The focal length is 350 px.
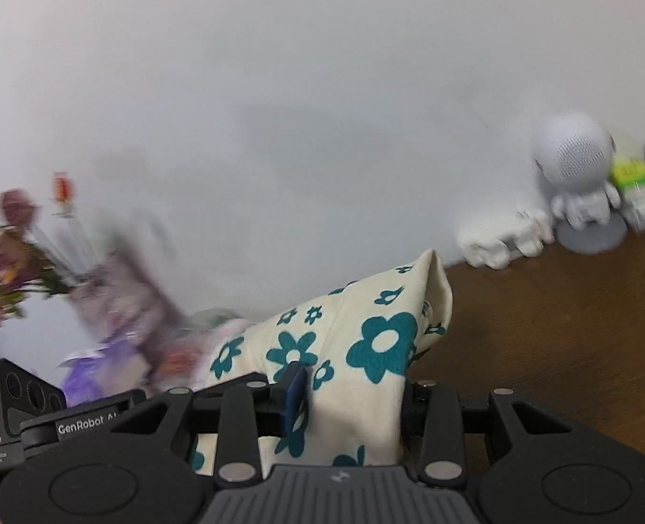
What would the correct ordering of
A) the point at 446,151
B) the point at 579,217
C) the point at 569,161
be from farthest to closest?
1. the point at 446,151
2. the point at 579,217
3. the point at 569,161

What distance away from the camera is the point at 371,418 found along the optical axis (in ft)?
0.339

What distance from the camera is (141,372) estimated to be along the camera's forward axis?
0.478 metres

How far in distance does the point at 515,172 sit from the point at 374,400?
332mm

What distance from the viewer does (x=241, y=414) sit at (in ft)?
0.264

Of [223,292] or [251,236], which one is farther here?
[223,292]

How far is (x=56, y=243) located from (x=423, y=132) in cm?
64.3

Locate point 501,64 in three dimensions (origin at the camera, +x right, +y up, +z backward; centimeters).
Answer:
(17.2, 20.0, -27.9)

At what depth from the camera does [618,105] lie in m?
0.251

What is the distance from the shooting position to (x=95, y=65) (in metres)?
0.381

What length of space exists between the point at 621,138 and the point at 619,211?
0.294 feet

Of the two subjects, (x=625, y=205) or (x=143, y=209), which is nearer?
(x=625, y=205)

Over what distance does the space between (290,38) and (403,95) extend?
0.133m

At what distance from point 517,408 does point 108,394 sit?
0.503 metres

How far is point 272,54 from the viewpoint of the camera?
0.336 metres

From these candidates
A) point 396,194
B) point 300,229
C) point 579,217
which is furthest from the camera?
point 300,229

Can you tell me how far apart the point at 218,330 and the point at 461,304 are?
0.331 metres

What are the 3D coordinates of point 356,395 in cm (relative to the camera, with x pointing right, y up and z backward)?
(1.1, -4.4, -11.2)

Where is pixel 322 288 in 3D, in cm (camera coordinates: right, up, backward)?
(0.1, -3.7, -49.4)

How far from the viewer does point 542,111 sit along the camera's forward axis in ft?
0.955

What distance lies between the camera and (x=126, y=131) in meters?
0.434

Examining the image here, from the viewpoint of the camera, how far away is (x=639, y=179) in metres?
0.246

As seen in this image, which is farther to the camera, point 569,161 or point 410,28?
point 410,28
